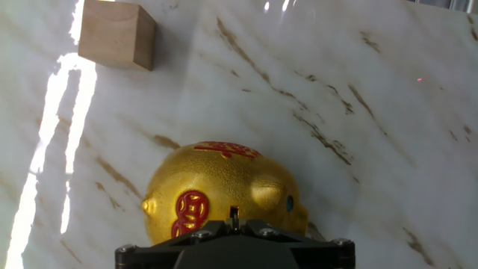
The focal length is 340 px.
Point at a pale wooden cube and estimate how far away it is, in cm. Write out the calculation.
Location: (118, 25)
Endpoints: (81, 31), (154, 38)
Span in pixels = √((154 − 81)² + (38 − 31)²) = 73 px
Actual span ≈ 7.7 cm
Depth = focal length × actual span ÷ span in pixels = 340 × 7.7 ÷ 73 = 35.9 cm
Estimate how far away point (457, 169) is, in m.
0.385
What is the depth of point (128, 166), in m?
0.407
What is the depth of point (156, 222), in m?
0.293
